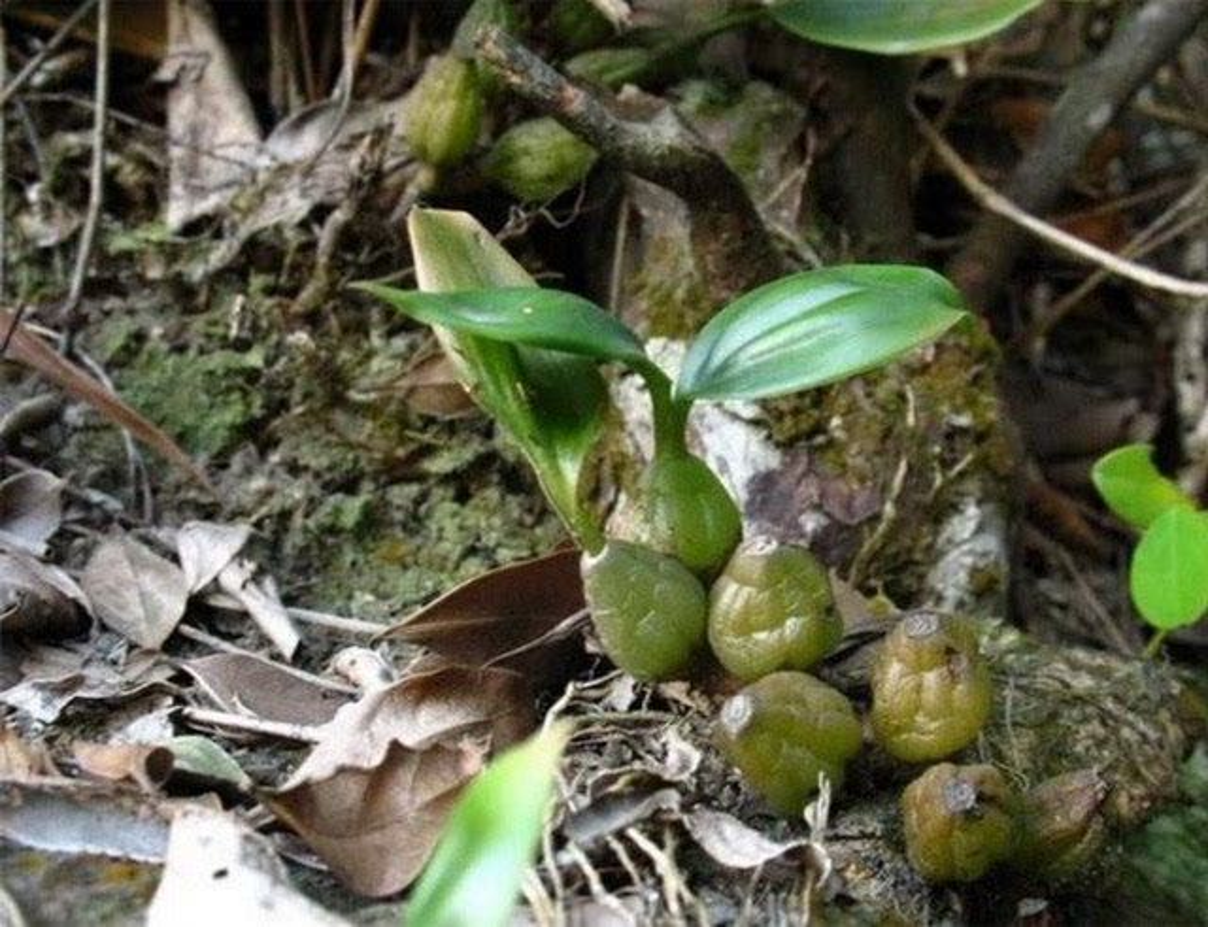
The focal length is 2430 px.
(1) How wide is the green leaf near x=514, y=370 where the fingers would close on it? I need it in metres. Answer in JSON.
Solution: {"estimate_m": 0.024}
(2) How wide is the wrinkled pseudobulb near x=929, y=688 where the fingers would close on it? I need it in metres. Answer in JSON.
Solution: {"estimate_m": 0.022}
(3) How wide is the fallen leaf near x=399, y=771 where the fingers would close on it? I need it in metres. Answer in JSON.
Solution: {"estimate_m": 0.026}
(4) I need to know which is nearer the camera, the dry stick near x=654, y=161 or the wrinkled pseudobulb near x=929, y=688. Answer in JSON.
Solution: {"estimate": "wrinkled pseudobulb"}
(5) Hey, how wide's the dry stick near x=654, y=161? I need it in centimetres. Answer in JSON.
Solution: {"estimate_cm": 1.5}
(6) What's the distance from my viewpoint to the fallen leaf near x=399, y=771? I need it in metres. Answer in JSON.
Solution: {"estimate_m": 0.428}
